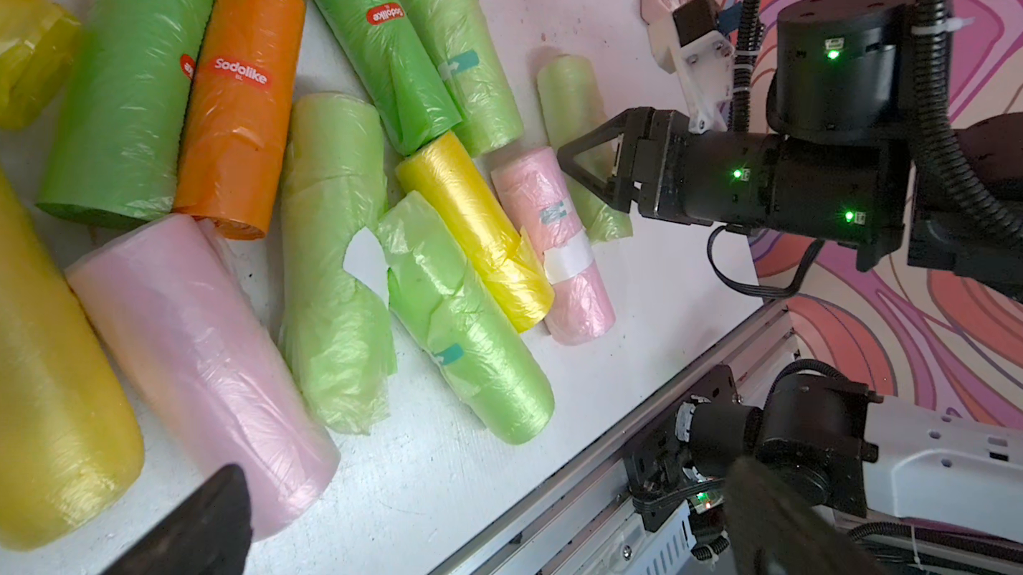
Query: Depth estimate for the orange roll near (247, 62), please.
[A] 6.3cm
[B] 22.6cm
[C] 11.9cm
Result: B
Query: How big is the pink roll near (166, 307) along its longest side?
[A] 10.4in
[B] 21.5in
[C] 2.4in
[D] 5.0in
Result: D
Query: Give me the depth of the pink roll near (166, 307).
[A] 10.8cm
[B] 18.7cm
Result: B
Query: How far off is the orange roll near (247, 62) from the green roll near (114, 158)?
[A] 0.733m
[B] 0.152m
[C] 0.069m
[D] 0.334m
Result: C
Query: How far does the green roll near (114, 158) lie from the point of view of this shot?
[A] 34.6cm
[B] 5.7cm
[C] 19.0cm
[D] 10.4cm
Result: C
